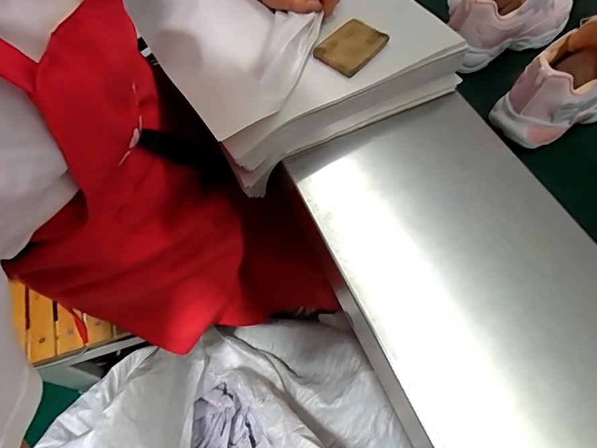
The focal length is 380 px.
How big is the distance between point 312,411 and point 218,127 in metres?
0.497

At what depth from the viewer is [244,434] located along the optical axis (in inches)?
25.72

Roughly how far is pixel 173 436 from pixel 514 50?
764 millimetres

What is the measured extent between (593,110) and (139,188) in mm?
521

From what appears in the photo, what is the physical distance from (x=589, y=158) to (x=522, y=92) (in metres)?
0.795

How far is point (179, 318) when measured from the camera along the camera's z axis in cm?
46.4

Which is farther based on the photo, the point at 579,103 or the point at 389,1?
the point at 389,1

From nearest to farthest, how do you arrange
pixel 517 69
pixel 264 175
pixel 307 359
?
pixel 264 175 < pixel 517 69 < pixel 307 359

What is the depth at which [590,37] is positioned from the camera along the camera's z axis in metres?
0.408

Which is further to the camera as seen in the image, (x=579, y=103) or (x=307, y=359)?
(x=307, y=359)

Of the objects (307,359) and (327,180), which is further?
(307,359)

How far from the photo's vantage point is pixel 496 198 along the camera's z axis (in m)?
0.443

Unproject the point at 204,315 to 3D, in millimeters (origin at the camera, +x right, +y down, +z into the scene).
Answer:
(-122, 118, 484)

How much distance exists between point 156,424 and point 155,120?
45.3 cm

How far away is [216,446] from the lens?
0.670m

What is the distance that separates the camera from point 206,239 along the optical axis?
0.455 m

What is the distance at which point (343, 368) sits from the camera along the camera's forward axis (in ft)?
2.181

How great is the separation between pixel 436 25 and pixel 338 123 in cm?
17.3

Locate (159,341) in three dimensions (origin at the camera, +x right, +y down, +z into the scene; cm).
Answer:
(-17.4, 14.7, 46.9)

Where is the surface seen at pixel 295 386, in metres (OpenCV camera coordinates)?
(-0.006, 0.273, 0.632)

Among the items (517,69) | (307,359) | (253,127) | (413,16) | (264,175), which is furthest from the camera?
(307,359)

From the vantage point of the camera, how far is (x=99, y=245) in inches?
14.72

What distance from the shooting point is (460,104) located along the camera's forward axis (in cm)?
45.4
